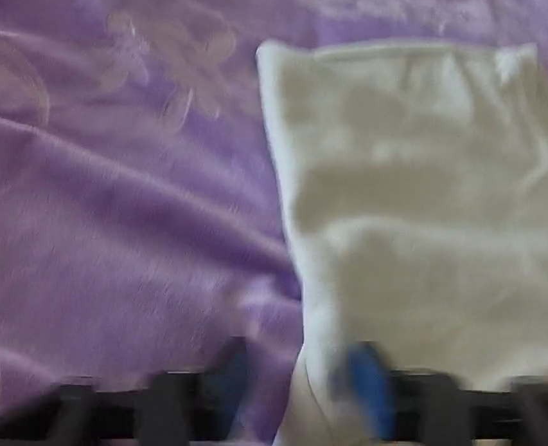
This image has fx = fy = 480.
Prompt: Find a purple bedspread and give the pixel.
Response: 37,143

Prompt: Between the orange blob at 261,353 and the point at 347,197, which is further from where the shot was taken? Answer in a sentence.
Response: I can't tell, because I don't see any orange blob.

